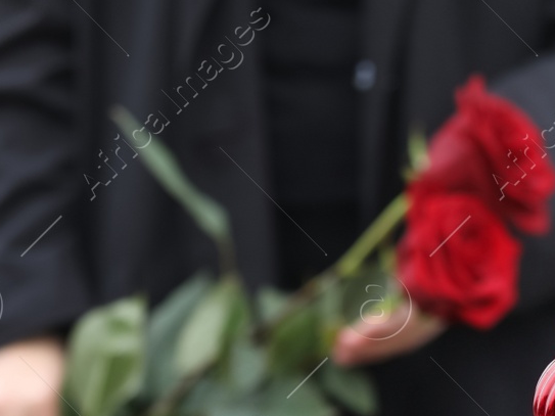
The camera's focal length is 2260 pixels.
- object width the red rose at pixel column 492, row 158: 7 cm.
- the green leaf at pixel column 175, row 180 len: 12 cm.
- Euclidean distance the green leaf at pixel column 175, row 180 to the red rose at pixel column 492, row 158: 24 cm.
- camera depth of the red rose at pixel column 492, row 158: 140 cm.
